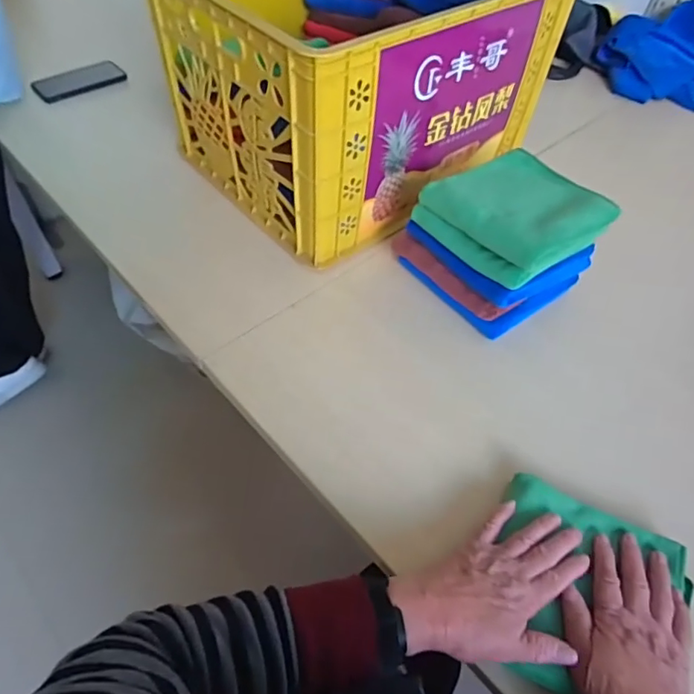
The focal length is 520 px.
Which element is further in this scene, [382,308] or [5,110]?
[5,110]

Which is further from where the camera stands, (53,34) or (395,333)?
(53,34)

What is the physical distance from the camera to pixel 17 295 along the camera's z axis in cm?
129.8

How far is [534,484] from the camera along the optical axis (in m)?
0.503

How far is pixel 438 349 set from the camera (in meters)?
0.635

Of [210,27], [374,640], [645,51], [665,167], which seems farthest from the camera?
[665,167]

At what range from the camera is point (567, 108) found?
1276 millimetres

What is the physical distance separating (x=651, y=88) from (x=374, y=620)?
124.3 cm

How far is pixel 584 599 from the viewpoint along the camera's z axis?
449 mm

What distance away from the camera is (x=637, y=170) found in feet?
4.543

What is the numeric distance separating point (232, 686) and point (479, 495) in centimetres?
30.4

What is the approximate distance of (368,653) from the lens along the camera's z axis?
37.0cm

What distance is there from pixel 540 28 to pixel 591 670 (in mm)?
763

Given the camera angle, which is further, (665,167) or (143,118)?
(665,167)

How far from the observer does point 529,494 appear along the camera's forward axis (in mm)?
504

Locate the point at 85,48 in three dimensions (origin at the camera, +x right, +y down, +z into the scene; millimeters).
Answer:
(-587, -669, 1173)

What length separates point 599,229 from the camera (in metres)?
0.603

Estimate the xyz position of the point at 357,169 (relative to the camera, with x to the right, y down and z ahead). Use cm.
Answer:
(1.2, -21.6, 63.6)

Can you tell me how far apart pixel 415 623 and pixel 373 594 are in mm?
37

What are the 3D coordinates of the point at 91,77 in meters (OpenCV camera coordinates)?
(-0.498, -0.525, 1.020)

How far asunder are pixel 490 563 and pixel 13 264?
1282 millimetres

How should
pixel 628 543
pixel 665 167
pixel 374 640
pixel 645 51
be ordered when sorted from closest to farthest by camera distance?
1. pixel 374 640
2. pixel 628 543
3. pixel 645 51
4. pixel 665 167

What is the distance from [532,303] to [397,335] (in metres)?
0.179
